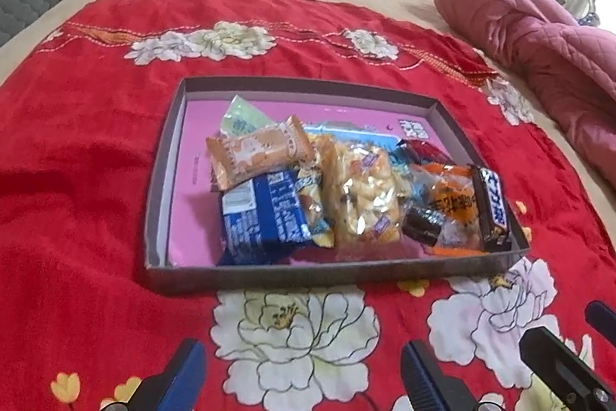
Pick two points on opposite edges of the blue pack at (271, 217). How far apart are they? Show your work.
Real size: about 5.1 cm
Edge pixels: (223, 230), (302, 209)
Apparent size = sqrt((302 - 223)^2 + (230 - 209)^2) = 82 px
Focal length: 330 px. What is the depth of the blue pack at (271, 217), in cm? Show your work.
Distance from the camera = focal length * real size / apparent size = 330 * 5.1 / 82 = 20.5 cm
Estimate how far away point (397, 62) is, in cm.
44.8
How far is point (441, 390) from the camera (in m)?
0.084
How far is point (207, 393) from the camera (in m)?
0.172
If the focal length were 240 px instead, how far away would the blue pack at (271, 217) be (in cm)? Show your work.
Distance from the camera = focal length * real size / apparent size = 240 * 5.1 / 82 = 14.9 cm
